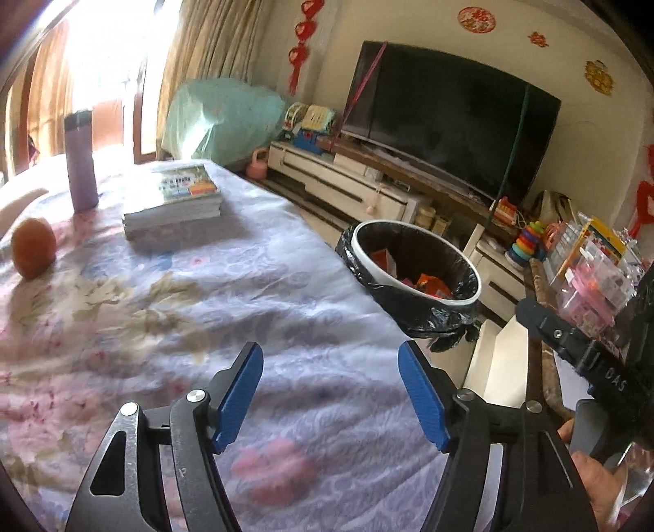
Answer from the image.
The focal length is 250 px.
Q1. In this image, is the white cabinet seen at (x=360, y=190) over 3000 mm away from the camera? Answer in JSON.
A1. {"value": false}

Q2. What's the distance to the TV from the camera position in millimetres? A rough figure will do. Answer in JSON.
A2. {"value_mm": 983}

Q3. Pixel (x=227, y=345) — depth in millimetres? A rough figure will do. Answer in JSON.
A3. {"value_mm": 182}

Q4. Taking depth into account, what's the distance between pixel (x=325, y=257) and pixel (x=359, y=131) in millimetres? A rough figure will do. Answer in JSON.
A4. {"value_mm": 1404}

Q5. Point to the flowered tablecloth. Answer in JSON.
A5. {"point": [184, 295]}

